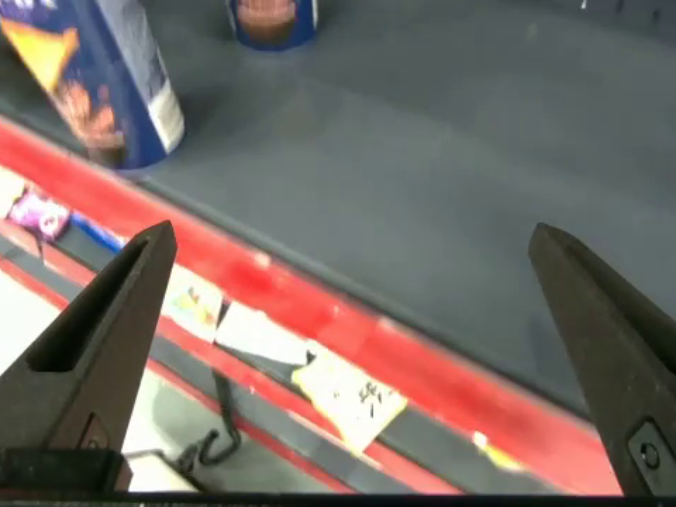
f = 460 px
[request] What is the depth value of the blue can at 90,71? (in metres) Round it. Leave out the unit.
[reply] 0.21
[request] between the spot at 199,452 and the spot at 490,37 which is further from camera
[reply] spot at 199,452
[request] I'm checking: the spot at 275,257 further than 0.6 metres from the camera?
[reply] Nope.
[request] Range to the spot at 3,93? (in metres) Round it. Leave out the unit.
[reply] 0.32
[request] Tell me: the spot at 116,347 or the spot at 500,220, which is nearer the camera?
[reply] spot at 116,347
